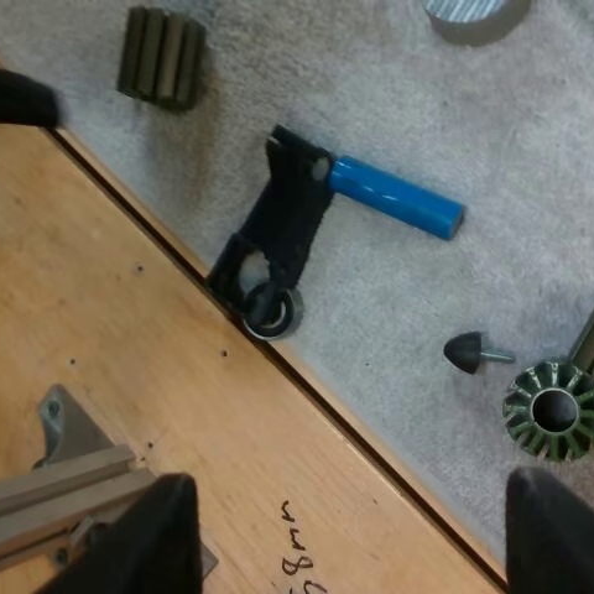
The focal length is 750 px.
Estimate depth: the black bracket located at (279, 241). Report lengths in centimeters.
38 cm
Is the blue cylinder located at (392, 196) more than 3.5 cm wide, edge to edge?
No
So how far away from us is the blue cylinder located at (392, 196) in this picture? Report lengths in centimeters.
35 cm
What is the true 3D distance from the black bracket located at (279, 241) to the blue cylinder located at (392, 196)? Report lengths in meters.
0.06 m
